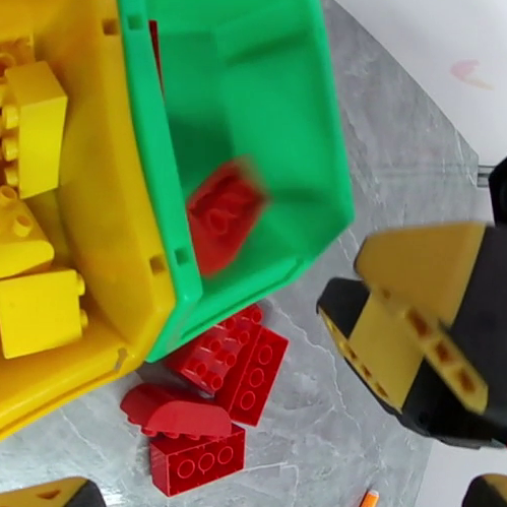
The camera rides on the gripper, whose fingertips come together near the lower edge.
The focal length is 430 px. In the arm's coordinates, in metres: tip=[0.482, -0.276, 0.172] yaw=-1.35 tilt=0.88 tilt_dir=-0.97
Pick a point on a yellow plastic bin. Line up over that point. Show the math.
Yellow plastic bin: at (97, 250)
Going straight down, the gripper lands at: (87, 374)
Offset right in the image ≈ 0.011 m
Offset up in the image ≈ 0.052 m
Image right, in the arm's axes = (cos(yaw), sin(yaw)) = (cos(-1.35), sin(-1.35)) = (0.219, -0.976)
Image up, in the arm's axes = (-sin(yaw), cos(yaw)) = (0.976, 0.219)
Move = offset right × image right + offset up × image up = 0.011 × (0.219, -0.976) + 0.052 × (0.976, 0.219) = (0.053, 0.001) m
Goal = tip + move = (0.482, -0.276) + (0.053, 0.001) = (0.535, -0.275) m
Length of the move = √(0.053² + 0.001²) = 0.053 m
Lined up before the move (within 0.02 m)? 0.053 ≥ 0.02, so no
